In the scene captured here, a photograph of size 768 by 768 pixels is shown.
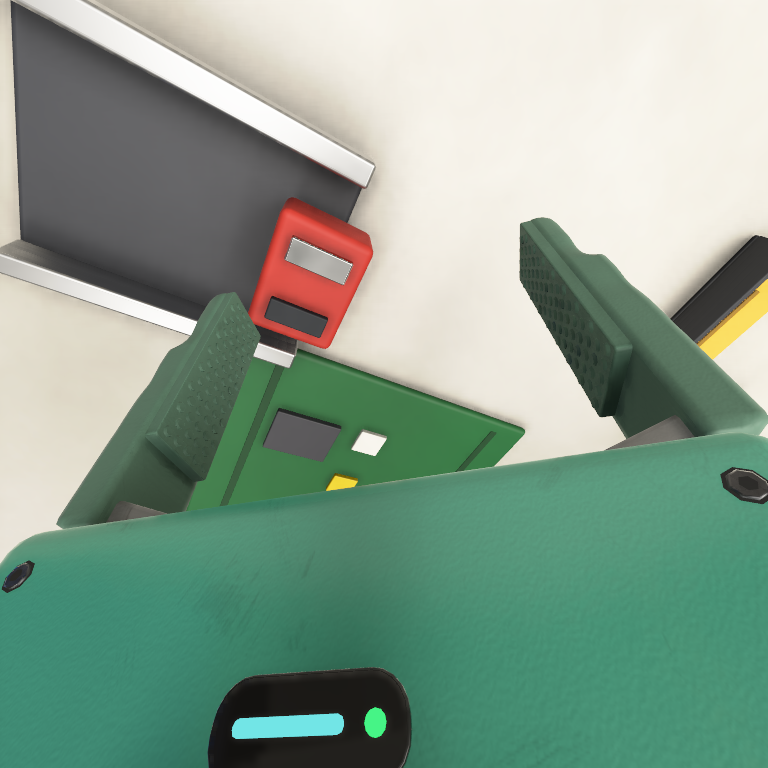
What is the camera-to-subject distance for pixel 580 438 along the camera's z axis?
0.340m

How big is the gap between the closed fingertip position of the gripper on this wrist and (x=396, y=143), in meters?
0.099

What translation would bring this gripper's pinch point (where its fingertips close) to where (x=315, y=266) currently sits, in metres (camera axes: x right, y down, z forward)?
(-0.029, -0.018, 0.033)

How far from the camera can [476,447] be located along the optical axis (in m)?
0.322

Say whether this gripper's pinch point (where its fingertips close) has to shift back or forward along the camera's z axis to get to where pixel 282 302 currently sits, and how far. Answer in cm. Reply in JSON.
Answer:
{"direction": "forward", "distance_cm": 4.3}

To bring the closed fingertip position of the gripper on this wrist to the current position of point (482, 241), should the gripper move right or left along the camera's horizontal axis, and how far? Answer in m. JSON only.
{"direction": "right", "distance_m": 0.062}

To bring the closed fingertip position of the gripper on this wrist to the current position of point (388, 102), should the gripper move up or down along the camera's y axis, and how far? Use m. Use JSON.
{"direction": "up", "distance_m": 0.098}

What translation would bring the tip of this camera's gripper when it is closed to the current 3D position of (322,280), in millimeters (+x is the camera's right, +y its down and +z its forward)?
(-27, -14, 42)

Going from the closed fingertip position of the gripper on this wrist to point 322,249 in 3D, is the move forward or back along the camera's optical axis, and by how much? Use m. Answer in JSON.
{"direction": "forward", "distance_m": 0.030}

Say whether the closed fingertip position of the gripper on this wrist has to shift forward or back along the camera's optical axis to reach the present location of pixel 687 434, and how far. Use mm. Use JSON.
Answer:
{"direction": "back", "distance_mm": 80}

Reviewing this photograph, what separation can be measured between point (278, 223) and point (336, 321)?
5.4 centimetres

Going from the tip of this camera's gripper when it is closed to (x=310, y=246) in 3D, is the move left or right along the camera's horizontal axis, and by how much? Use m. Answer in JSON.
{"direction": "left", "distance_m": 0.030}

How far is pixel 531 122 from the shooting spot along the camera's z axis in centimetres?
19.0

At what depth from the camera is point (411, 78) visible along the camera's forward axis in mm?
175

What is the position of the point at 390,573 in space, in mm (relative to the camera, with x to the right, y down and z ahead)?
(1, 21, 42)

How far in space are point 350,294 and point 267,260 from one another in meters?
0.042

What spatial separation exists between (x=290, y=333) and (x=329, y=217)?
6.1 centimetres

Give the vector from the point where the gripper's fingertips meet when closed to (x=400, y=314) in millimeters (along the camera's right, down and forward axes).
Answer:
(14, -9, 107)

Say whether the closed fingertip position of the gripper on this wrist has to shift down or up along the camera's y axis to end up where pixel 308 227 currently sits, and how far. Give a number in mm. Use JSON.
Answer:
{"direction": "up", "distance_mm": 33}

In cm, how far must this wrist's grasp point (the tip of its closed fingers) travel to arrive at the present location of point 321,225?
5.2
